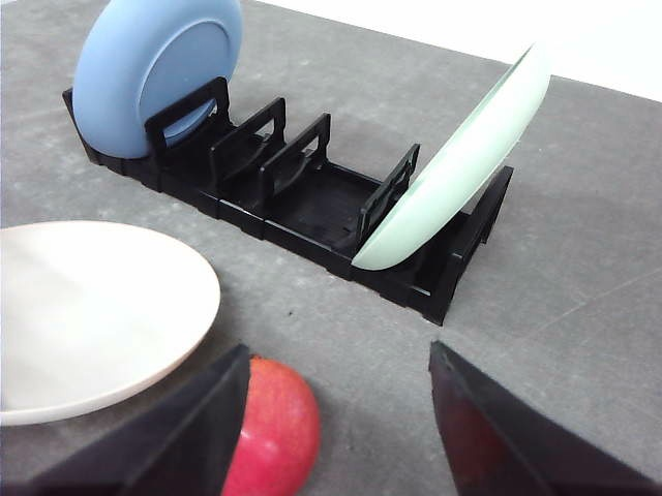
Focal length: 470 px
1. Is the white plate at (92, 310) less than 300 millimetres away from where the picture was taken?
nope
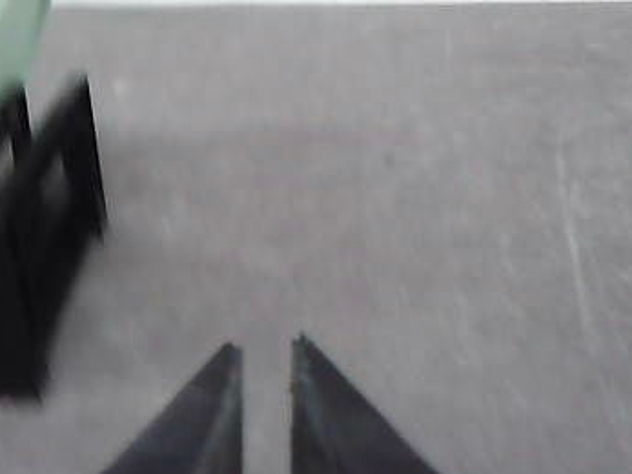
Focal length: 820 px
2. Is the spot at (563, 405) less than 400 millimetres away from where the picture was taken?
yep
